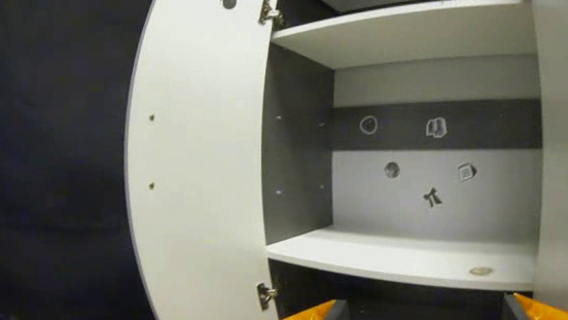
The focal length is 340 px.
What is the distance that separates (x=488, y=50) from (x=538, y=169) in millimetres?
289

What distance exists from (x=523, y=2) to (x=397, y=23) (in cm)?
20.7

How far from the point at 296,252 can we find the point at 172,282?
0.789 ft

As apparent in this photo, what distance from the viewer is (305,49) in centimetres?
65.4

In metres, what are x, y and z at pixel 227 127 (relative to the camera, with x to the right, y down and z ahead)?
(-0.096, -0.059, 0.543)

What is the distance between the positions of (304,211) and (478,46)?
1.720 feet

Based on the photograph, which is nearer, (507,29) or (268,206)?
(507,29)

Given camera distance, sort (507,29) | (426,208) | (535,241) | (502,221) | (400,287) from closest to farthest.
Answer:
1. (507,29)
2. (535,241)
3. (502,221)
4. (426,208)
5. (400,287)

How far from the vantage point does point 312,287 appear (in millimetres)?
712

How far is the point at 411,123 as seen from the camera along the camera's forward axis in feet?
2.15

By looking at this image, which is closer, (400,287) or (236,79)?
(236,79)

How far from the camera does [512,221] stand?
51.9 centimetres

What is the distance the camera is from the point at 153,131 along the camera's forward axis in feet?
1.43

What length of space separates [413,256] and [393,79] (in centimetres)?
43.0

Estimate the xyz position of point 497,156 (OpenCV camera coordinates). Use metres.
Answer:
(0.406, -0.006, 0.537)

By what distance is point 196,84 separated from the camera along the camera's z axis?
0.49 meters

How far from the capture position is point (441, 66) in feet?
1.99

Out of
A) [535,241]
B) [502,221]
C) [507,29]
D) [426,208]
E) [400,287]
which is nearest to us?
[507,29]

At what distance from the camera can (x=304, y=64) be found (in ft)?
2.27

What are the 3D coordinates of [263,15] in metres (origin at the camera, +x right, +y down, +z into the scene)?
(-0.061, -0.301, 0.578)

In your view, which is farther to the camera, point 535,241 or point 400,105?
point 400,105

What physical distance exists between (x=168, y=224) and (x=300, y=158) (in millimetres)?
341

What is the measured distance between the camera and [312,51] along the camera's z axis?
66.0cm
